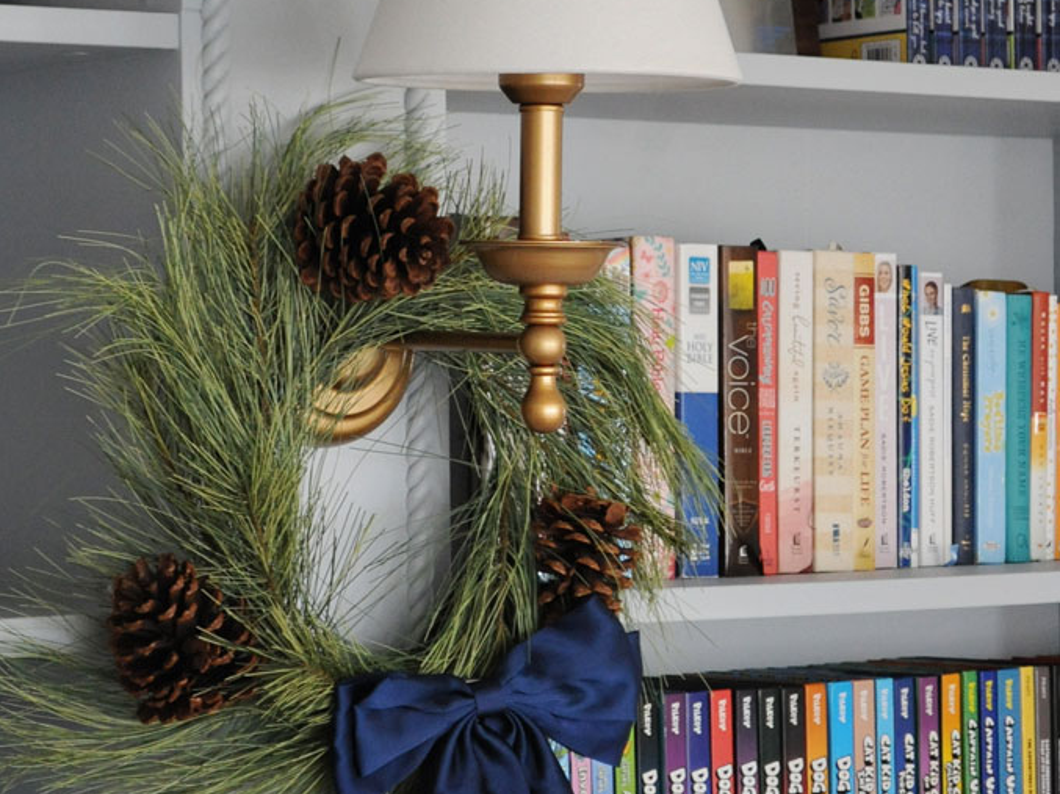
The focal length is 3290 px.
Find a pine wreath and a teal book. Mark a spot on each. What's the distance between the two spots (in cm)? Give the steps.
Pine wreath: pixel (282, 509), depth ≈ 187.4 cm
Teal book: pixel (1020, 428), depth ≈ 231.0 cm
Offset across the image ≈ 49.3 cm
Depth offset = 231.0 - 187.4 = 43.6 cm
Distance = √(offset across the image² + depth offset²) = √(49.3² + 43.6²) = 65.8 cm
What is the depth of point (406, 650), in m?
1.973
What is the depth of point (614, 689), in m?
1.949
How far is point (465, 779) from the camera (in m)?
1.899
